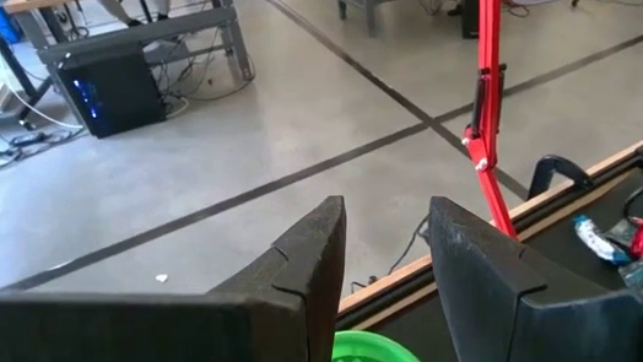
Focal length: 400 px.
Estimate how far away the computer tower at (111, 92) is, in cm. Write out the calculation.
Physical size ≈ 54.1 cm
Edge pixels: (100, 51), (122, 130)
Size in pixels = √((122 - 100)² + (130 - 51)²) = 82 px
Depth = focal length · physical size / size in pixels = 400 · 54.1 / 82 = 263.9 cm
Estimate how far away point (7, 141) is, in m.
2.710
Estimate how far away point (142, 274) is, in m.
1.711
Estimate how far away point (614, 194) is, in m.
0.681
